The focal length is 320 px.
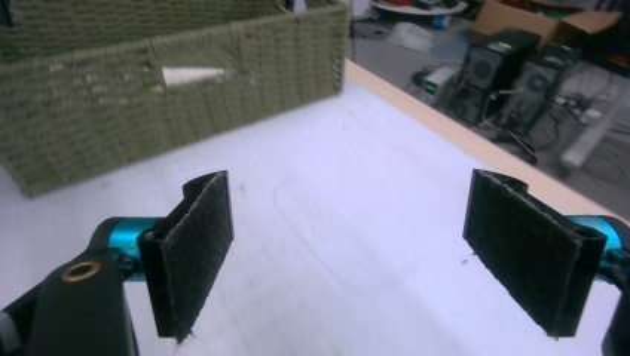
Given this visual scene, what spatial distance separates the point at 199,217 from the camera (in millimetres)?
79

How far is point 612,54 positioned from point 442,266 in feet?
8.848

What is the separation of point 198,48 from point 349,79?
25.5 cm

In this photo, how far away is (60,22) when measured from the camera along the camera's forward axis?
436mm

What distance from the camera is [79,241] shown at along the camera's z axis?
27.4cm

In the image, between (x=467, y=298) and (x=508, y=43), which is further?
(x=508, y=43)

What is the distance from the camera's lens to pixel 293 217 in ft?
0.987

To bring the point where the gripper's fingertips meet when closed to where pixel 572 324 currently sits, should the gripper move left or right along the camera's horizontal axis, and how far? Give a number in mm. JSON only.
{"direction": "right", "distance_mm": 46}

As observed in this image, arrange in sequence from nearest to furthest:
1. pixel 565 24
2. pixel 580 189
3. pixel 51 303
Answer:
pixel 51 303 → pixel 580 189 → pixel 565 24

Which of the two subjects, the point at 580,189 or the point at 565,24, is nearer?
the point at 580,189

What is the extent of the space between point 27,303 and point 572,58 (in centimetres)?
186.3

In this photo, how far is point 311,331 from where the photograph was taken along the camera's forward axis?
0.227 m

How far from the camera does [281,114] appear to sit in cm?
42.5

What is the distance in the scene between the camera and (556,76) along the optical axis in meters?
1.325

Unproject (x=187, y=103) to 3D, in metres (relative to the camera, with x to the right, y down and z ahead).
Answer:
(-0.135, -0.079, 0.343)

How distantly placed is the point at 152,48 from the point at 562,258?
0.331m

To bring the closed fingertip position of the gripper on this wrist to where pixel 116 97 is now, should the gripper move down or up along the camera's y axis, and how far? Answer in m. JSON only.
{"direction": "up", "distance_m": 0.082}

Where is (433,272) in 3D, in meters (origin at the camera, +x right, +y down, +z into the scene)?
(0.097, 0.078, 0.265)

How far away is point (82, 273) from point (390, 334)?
0.706ft

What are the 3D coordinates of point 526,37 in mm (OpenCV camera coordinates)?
(987, -651, 1490)

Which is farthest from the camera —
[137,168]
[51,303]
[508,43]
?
[508,43]

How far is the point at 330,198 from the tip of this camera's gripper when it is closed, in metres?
0.209

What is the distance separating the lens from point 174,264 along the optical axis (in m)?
0.066

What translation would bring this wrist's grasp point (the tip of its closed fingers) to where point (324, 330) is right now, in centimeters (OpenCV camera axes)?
(-0.2, 10.2, 11.6)

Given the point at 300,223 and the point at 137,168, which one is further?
the point at 137,168

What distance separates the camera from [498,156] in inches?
15.60
